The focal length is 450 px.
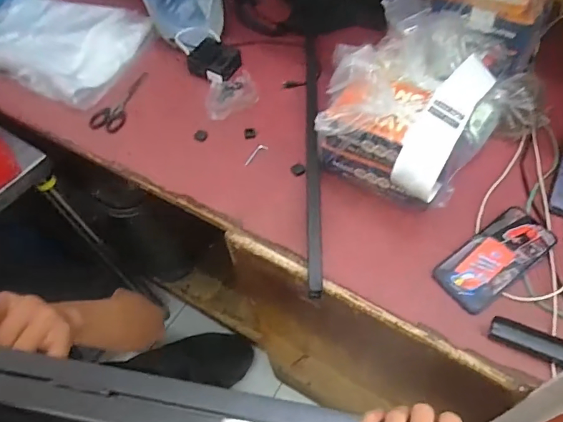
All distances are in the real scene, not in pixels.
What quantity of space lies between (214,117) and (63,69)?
299 mm

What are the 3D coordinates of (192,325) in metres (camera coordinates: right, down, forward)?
(-0.249, 0.323, 1.289)

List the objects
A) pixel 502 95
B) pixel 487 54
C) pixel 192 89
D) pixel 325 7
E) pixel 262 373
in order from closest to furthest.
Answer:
pixel 502 95, pixel 487 54, pixel 192 89, pixel 325 7, pixel 262 373

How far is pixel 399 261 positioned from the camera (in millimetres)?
604

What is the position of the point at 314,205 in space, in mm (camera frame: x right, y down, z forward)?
(48, -8, 637)

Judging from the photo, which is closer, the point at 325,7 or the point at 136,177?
the point at 136,177

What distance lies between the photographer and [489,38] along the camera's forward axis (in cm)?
75.0

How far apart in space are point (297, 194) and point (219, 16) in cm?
44.7

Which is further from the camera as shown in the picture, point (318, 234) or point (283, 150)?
point (283, 150)

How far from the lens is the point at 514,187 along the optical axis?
0.654m

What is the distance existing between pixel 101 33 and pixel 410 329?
31.45 inches

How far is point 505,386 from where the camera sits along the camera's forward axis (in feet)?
1.657

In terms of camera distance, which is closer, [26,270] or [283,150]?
[283,150]

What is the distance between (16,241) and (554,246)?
2.901 feet

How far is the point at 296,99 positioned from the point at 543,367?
55.7 cm

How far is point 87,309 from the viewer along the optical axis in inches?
21.73

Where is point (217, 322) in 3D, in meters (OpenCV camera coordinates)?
(-0.179, 0.318, 1.286)

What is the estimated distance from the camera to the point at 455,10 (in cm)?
72.7

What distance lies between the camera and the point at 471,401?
0.598m

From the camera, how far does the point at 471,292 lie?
0.560m

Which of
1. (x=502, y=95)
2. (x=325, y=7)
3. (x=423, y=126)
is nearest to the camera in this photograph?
(x=423, y=126)

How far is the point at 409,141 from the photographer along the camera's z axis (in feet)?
1.841

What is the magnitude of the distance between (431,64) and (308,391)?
84.5cm
